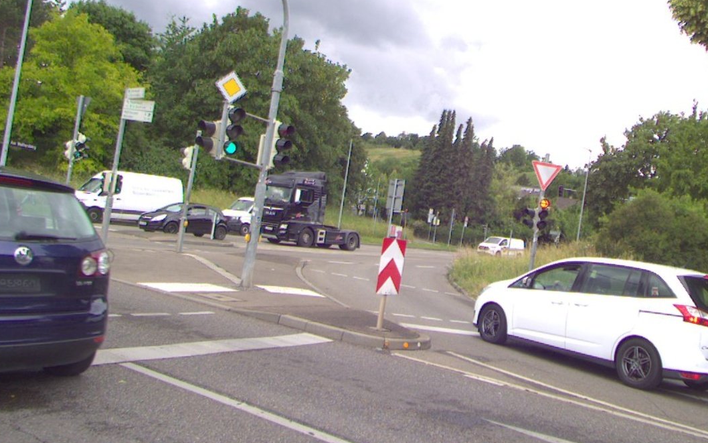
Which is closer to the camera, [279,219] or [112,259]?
[112,259]

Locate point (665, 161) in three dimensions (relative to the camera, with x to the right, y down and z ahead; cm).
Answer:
(1726, -321, 3492)

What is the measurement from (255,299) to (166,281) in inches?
78.7

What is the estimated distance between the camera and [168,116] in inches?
2260

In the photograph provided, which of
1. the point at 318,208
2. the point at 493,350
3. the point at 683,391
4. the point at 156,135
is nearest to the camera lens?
the point at 683,391

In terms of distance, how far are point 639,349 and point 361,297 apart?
7.33 metres

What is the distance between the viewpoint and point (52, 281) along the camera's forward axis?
14.3ft

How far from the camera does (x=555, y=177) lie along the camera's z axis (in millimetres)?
17371

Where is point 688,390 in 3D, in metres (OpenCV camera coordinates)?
(4.68, 2.27, 8.74)

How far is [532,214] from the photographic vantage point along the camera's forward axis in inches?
3062

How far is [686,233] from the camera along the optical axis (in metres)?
24.9

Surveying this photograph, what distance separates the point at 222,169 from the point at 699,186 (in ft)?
125

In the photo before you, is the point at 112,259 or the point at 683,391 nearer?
the point at 112,259

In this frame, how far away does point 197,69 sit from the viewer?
58.5 meters

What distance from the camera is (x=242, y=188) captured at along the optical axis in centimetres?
5764

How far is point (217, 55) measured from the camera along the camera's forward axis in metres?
57.3

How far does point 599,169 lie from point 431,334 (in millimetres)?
37502

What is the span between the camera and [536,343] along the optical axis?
9.58 metres

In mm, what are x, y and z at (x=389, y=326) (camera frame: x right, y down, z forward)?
(527, 1467, 9579)

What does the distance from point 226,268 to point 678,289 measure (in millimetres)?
10882

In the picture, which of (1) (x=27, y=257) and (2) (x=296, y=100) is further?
(2) (x=296, y=100)

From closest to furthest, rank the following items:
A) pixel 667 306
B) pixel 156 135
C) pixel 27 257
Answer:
1. pixel 27 257
2. pixel 667 306
3. pixel 156 135

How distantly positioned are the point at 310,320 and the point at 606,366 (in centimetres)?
410
